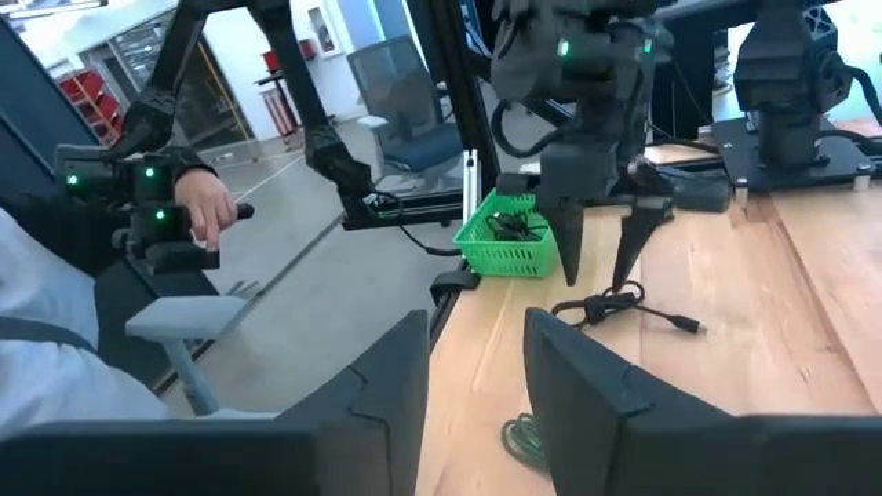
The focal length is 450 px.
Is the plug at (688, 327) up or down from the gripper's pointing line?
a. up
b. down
b
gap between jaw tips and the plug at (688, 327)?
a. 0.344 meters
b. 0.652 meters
a
